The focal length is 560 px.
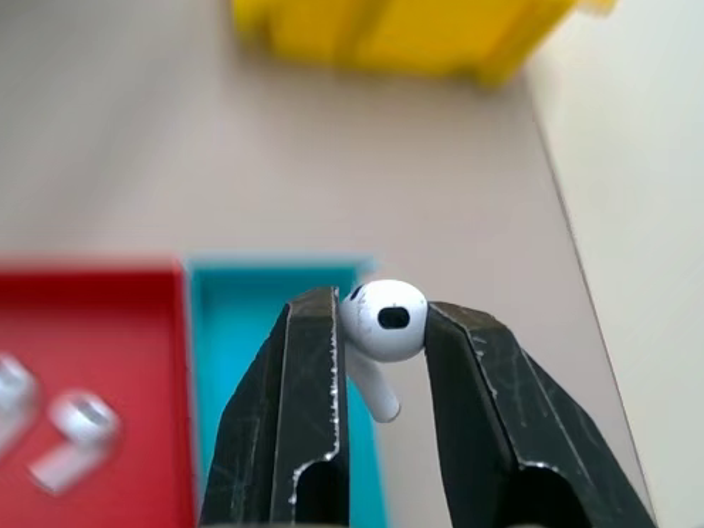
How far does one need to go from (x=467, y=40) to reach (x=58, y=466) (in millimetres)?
255

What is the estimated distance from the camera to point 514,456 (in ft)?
0.20

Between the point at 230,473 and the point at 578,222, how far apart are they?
0.28 metres

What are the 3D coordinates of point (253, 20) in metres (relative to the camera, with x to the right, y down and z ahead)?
(-0.045, -0.111, 0.257)

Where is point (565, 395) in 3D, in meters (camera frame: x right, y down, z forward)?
(0.026, 0.016, 0.069)

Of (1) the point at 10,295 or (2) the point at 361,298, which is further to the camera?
(1) the point at 10,295

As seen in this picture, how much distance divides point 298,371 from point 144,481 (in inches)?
5.32

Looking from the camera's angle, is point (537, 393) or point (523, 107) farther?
point (523, 107)

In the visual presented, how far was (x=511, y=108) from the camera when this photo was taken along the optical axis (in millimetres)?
309

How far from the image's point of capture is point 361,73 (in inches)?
10.87

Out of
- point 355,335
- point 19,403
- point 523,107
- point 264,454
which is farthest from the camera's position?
point 523,107

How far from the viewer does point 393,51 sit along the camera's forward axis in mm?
278

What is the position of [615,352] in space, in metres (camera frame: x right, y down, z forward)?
(0.128, 0.043, 0.273)

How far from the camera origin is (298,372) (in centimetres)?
6.9

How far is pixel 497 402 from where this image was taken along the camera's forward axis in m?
0.07

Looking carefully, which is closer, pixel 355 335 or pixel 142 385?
pixel 355 335

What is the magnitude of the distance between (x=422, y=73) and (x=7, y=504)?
25.5 cm

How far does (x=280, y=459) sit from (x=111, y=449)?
5.59 inches

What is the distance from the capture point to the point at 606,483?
0.199 ft

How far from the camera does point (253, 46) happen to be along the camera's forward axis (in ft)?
0.85

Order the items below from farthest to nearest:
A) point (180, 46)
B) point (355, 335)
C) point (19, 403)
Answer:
point (180, 46), point (19, 403), point (355, 335)

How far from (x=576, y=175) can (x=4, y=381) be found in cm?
28.3

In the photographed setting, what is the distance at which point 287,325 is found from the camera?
78 millimetres
